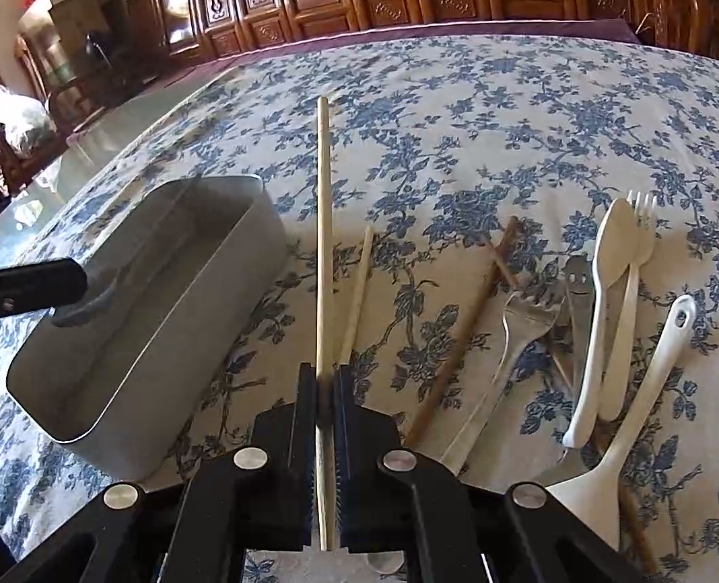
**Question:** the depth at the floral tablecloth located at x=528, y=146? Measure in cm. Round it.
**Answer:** 31 centimetres

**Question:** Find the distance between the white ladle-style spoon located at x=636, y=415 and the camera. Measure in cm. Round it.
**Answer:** 15 centimetres

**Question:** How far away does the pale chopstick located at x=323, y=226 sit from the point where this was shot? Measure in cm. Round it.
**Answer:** 17 centimetres

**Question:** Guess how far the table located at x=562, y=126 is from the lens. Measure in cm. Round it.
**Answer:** 32 centimetres

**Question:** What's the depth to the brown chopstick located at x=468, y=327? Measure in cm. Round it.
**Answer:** 21 centimetres

